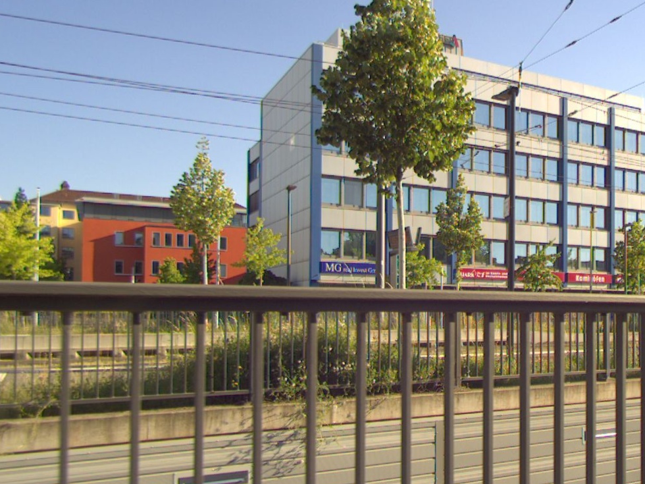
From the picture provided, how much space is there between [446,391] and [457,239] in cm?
1888

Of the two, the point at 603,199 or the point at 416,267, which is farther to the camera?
the point at 603,199

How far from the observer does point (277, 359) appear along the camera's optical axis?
7.26m

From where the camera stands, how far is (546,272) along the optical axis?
159 feet

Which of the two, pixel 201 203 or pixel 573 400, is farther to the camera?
pixel 201 203

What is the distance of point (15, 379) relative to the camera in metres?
8.55

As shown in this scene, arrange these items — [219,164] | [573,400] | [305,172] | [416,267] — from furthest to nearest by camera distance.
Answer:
[305,172], [416,267], [219,164], [573,400]

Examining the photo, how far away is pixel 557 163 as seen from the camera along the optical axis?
5005 centimetres

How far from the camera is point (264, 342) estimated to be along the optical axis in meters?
7.42

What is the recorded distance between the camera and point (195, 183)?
2200 centimetres

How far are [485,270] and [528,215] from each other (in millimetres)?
6130

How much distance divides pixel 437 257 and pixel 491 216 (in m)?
8.84

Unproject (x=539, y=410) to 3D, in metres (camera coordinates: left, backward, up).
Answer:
(-2.74, -7.80, -2.05)

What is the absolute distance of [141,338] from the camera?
17.5 meters

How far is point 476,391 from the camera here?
7567 mm

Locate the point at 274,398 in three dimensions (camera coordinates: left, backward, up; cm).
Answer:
(49, -683, -155)

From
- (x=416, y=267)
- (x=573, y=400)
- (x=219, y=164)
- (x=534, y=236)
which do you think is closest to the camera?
(x=573, y=400)

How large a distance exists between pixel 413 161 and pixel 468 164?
40.3 m

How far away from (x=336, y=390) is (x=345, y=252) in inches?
1435

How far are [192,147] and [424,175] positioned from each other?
15.1 metres

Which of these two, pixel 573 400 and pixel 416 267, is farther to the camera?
pixel 416 267

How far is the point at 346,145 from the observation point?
930 cm

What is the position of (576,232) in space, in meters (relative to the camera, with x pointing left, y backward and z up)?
(-20.50, -50.15, 0.84)
